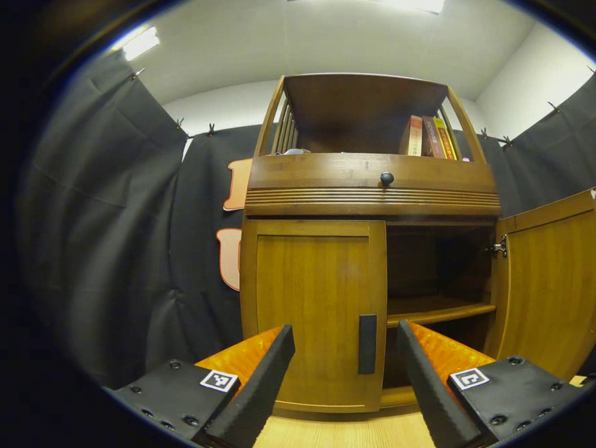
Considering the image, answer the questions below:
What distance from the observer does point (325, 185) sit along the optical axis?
1.362 feet

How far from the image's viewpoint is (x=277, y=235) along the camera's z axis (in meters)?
0.404

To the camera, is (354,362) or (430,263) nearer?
(354,362)

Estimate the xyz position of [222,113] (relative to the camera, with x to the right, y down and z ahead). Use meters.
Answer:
(-0.860, -1.288, 1.912)

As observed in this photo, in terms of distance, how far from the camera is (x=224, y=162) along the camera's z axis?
3.527 feet

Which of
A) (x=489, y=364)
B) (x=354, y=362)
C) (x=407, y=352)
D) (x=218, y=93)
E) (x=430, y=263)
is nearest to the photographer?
(x=489, y=364)

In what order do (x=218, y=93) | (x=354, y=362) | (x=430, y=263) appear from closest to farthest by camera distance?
(x=354, y=362) → (x=430, y=263) → (x=218, y=93)

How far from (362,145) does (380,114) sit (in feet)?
0.575

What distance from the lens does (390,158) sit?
0.412 metres

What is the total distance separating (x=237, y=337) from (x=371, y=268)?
0.868 meters

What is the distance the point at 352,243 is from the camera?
0.380m

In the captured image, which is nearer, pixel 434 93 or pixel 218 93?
pixel 434 93

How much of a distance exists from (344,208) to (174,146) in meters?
1.121

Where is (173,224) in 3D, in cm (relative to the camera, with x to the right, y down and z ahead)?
(-62.1, 0.1, 94.4)

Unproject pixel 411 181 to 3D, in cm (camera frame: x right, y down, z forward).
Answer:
(22.5, -9.9, 38.4)

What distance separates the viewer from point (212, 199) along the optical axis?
1.022m

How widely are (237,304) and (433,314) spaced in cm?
81.2

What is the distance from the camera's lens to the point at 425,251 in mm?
639

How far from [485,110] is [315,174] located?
2578 mm

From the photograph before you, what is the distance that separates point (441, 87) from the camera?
1.684 feet

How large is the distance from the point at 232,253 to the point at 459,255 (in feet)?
2.818

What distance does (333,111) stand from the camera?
0.763 m

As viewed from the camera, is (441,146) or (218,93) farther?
(218,93)
